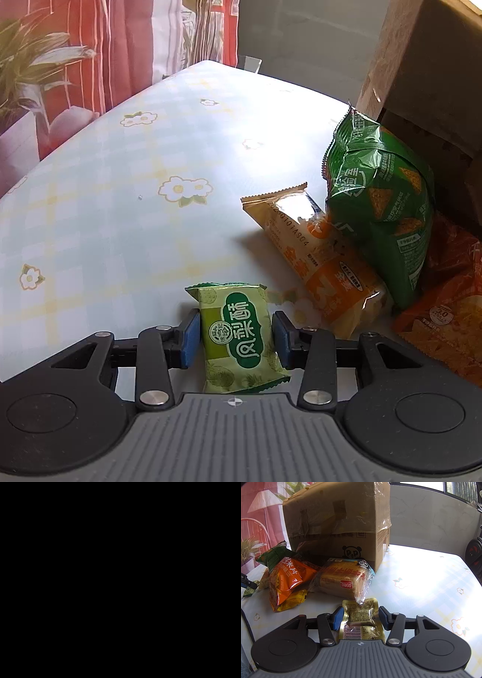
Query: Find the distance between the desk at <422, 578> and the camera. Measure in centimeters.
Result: about 23.0 cm
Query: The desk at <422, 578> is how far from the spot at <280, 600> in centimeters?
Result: about 29.4 cm
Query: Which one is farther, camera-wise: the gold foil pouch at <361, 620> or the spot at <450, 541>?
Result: the spot at <450, 541>
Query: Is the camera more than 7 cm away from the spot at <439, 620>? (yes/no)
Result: yes
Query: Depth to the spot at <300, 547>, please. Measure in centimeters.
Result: about 22.5 cm
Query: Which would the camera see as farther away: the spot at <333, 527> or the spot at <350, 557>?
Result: the spot at <350, 557>
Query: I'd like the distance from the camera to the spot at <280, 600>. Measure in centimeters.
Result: about 16.0 cm
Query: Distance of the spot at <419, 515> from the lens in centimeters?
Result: about 110.1 cm
